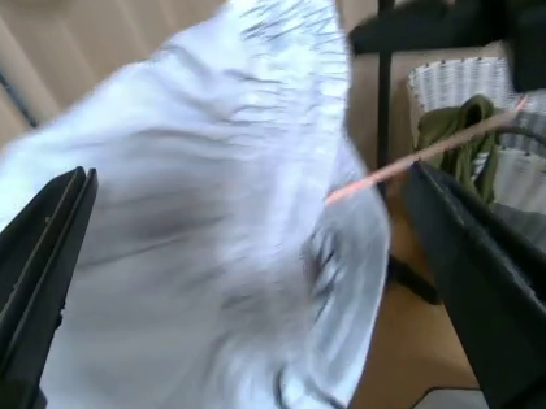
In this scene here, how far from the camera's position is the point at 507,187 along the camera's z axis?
92.9 cm

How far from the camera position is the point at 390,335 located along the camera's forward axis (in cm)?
116.6

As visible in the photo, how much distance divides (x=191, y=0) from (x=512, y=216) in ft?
2.63

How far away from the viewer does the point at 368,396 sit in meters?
1.07

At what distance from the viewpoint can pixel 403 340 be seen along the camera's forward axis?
3.786 ft

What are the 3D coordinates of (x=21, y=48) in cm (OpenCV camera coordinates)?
(-34.4, -21.5, 53.6)

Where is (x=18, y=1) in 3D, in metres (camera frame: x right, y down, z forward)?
(-0.351, -0.281, 0.538)

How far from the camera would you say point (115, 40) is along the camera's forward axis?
0.64m

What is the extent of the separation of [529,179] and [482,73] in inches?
14.38

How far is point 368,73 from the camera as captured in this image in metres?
1.09

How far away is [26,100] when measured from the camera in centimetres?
58.0

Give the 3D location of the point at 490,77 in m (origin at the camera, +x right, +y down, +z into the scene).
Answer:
(0.542, -0.322, 1.135)

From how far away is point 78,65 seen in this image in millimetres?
655

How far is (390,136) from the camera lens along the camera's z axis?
1.25m
